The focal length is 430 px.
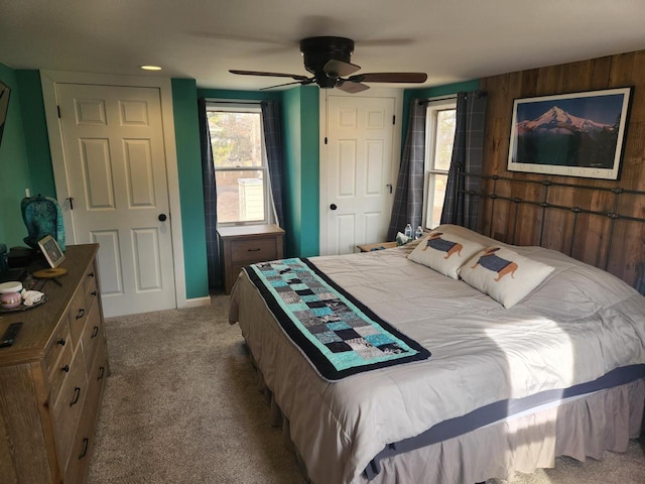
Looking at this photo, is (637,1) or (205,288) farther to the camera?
(205,288)

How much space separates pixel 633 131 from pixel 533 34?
939 millimetres

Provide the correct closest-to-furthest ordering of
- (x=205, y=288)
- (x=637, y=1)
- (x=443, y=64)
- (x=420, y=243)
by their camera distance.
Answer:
(x=637, y=1) → (x=443, y=64) → (x=420, y=243) → (x=205, y=288)

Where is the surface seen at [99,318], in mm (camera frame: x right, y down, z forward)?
(-1509, 514, 2908)

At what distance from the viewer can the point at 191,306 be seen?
4.33 meters

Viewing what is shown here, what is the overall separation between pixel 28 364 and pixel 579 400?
2464 mm

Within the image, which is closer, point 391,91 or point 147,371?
point 147,371

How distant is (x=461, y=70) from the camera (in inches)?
128

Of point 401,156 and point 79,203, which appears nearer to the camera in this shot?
point 79,203

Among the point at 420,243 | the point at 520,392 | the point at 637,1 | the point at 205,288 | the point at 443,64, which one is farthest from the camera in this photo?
the point at 205,288

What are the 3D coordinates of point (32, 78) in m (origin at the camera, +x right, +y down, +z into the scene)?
(-2.34, -1.32, 3.47)

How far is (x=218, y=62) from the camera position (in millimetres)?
2984

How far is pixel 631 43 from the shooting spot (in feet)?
7.61

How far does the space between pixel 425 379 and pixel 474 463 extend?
502 mm

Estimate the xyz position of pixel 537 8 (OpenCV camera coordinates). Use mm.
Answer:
(873, -946, 1745)

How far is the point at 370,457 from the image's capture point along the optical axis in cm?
165

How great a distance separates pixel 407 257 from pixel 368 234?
1381 millimetres

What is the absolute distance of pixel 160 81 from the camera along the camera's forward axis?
3.81m

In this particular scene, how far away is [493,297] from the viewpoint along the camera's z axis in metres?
2.68

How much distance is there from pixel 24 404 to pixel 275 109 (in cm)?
389

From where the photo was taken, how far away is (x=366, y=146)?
4668 millimetres

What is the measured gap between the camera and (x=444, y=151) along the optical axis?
4391 mm

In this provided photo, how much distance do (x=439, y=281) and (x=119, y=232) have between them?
2.89 meters
